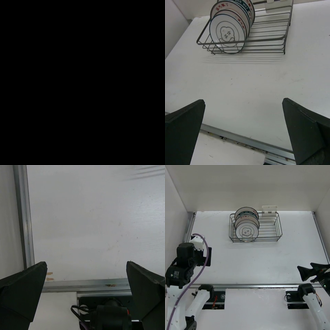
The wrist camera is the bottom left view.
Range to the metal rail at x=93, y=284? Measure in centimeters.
Relative to the camera, the metal rail at x=93, y=284 sits at a depth of 40.7 centimeters.
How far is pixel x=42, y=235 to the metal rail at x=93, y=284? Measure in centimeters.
In the real scene, pixel x=42, y=235 and the metal rail at x=93, y=284 are separated by 22.4 centimeters, point to point.
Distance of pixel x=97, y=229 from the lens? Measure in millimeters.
Looking through the camera, pixel x=97, y=229 is about 401 millimeters away.
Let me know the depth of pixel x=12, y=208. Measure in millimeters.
The range from the camera to pixel x=12, y=208 is 493 millimeters.
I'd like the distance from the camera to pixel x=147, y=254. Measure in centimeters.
Looking through the camera, pixel x=147, y=254 is about 37.0 centimeters away.
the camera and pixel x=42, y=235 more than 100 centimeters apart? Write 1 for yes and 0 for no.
0
